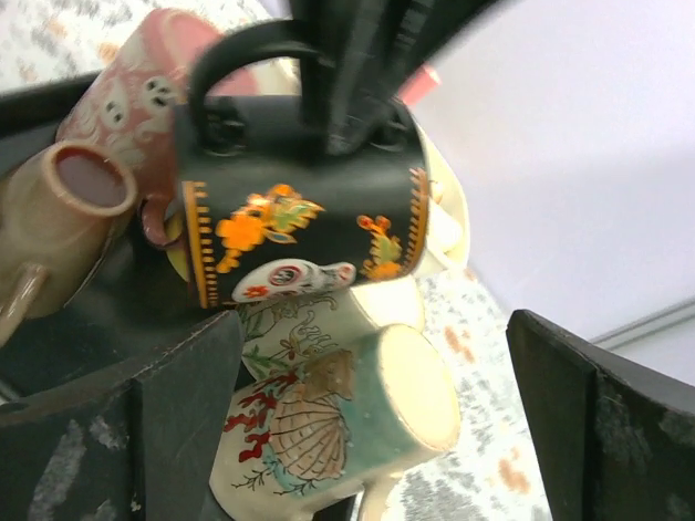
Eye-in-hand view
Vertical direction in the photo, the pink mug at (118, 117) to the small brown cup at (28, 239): down.
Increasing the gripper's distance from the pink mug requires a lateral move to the right.
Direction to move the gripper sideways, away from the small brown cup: right.
